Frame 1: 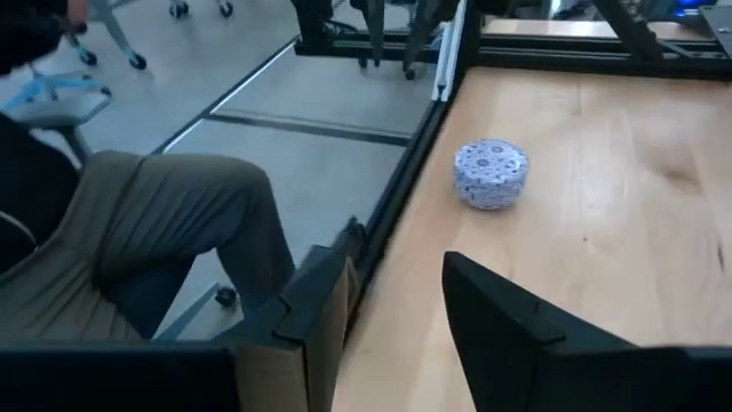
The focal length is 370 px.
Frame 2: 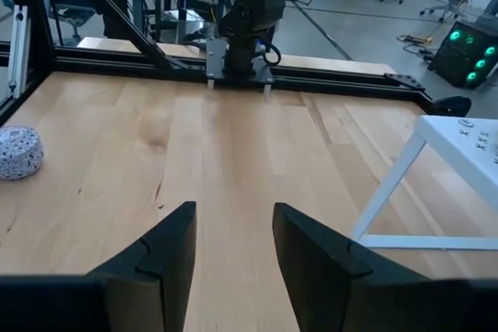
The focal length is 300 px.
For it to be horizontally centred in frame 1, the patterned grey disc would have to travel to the left.
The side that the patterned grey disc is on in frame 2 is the left.
